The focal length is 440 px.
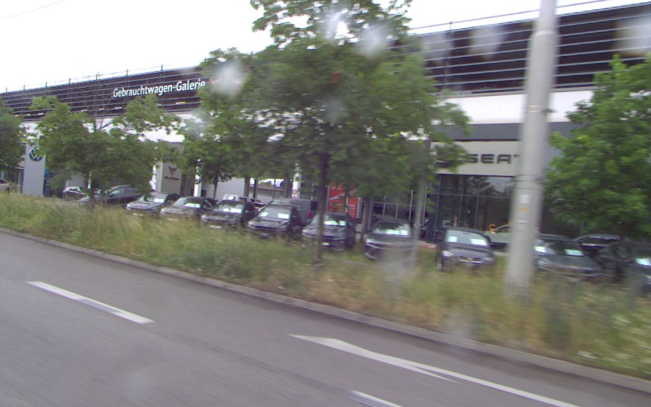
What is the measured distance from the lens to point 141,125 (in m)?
16.0

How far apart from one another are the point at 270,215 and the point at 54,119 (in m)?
9.44

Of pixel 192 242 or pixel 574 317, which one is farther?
pixel 192 242

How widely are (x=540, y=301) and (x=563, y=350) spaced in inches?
45.6

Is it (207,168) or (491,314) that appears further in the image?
(207,168)

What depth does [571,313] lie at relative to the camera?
648cm

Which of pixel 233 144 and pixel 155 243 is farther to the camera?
pixel 155 243

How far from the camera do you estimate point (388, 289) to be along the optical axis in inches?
329

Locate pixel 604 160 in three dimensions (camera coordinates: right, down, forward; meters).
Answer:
(8.77, -1.28, 14.18)

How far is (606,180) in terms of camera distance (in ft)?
50.4

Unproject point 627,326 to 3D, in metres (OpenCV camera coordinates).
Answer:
(4.82, 1.89, 7.05)

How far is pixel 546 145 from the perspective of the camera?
27.0 ft

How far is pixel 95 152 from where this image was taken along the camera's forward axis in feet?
45.1

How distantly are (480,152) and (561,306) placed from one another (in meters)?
19.3

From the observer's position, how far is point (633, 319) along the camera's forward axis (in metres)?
7.19

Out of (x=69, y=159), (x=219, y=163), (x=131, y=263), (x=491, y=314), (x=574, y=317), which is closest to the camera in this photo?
(x=574, y=317)

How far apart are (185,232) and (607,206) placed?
13027 mm

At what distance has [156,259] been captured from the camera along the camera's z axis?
11.1 m

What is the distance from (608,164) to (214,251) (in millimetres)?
12025

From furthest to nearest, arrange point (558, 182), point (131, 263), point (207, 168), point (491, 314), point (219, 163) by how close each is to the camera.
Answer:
point (219, 163) → point (207, 168) → point (558, 182) → point (131, 263) → point (491, 314)

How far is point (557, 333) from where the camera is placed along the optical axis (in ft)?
21.1

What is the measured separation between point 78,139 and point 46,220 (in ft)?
11.0

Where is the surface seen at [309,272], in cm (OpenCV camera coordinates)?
(-34, 145, 954)
